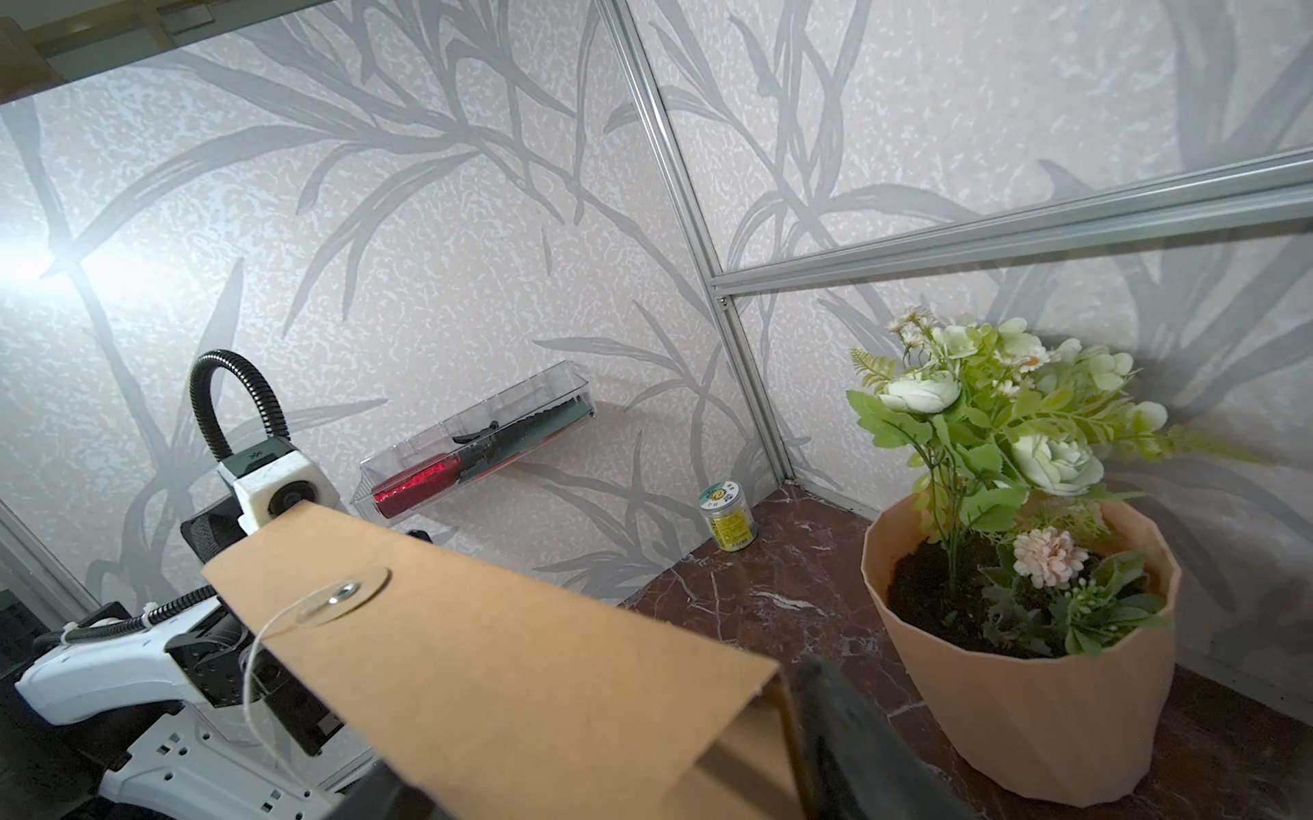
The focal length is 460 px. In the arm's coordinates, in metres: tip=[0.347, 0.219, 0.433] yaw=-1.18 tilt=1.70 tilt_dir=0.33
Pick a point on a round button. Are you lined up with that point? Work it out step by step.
Round button: at (341, 594)
Where the gripper would land if lowered vertically: (644, 675)
Error right in the picture: about -0.080 m
Error up in the picture: about 0.032 m
Picture right, in the arm's axes = (cos(yaw), sin(yaw)) = (cos(-1.18), sin(-1.18)) = (0.381, -0.925)
Picture up, in the arm's axes = (-sin(yaw), cos(yaw)) = (0.925, 0.381)
Move = error right * picture right + error up * picture up = -0.080 * (0.381, -0.925) + 0.032 * (0.925, 0.381) = (-0.001, 0.086) m
Goal = tip + move = (0.347, 0.219) + (-0.001, 0.086) = (0.346, 0.305) m
Length of the move = sqrt((-0.001)^2 + 0.086^2) = 0.086 m
Lined up (within 0.02 m)? 0.086 >= 0.02, so no
